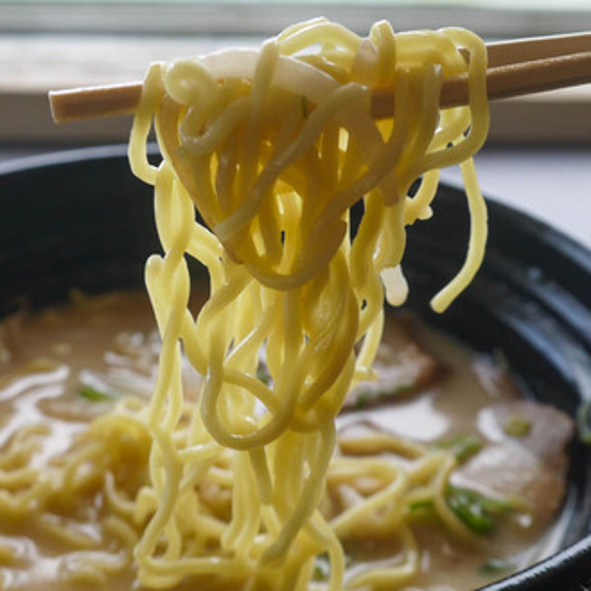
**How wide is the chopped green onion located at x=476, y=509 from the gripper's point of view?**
0.8 centimeters

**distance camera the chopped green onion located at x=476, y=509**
36.7 centimeters

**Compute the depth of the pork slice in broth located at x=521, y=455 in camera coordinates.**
38.4 centimeters

